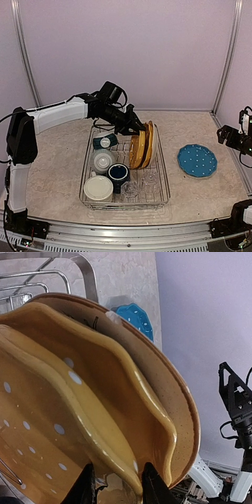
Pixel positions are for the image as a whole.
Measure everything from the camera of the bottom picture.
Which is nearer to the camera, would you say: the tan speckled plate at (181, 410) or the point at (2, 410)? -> the tan speckled plate at (181, 410)
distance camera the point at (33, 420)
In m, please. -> 0.097 m
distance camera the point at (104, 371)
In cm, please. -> 9.3 cm
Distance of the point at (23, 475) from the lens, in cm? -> 15.7 cm
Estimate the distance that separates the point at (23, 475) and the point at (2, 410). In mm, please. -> 91 mm
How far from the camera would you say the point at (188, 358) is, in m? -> 0.613 m
